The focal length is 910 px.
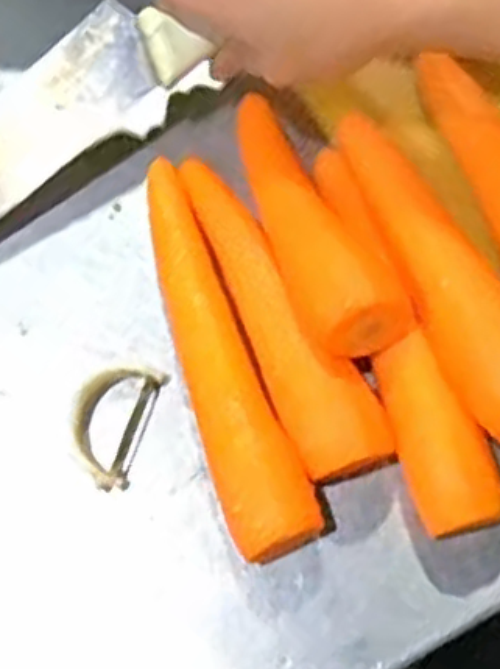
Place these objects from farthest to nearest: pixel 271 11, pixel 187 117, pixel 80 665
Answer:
pixel 187 117, pixel 80 665, pixel 271 11

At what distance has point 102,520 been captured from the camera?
45.9cm

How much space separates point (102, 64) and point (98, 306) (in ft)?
0.422

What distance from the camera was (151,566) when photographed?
45.4 centimetres

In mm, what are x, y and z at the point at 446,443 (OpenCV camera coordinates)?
(90, 50, 439)

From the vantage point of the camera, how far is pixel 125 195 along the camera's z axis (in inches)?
19.52

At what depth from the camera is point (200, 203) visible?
484 mm

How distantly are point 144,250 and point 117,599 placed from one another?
7.06 inches

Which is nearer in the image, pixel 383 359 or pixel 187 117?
pixel 383 359

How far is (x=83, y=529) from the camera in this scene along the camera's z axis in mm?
459

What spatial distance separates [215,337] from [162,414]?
4.9 cm

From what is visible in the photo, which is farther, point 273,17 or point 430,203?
point 430,203

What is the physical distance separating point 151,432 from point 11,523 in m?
0.083

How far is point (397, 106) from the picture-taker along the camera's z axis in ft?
1.592

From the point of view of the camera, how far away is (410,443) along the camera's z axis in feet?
1.445

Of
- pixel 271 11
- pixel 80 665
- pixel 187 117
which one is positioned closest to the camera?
pixel 271 11

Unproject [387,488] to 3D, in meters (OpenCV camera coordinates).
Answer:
(0.066, 0.074, 0.460)

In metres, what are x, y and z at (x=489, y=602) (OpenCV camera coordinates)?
(0.111, 0.124, 0.447)

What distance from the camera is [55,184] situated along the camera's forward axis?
1.619 feet

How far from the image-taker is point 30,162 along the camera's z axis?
478 mm

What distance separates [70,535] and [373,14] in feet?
0.932

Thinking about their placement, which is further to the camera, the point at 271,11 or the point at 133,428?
the point at 133,428
